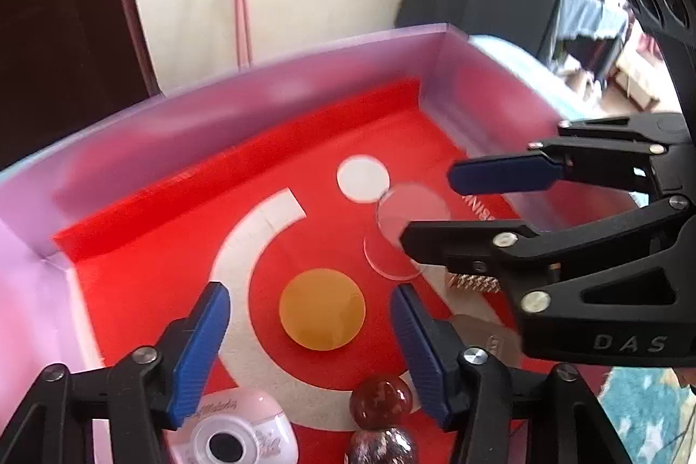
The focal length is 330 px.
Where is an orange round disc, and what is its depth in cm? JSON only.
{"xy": [322, 316], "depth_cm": 13.4}
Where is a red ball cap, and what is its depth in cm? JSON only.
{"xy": [381, 443], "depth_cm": 9.5}
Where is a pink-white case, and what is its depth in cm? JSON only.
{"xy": [238, 448], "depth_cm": 9.4}
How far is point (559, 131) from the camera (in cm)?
13.0
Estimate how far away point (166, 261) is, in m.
0.160
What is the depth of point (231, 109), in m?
0.162
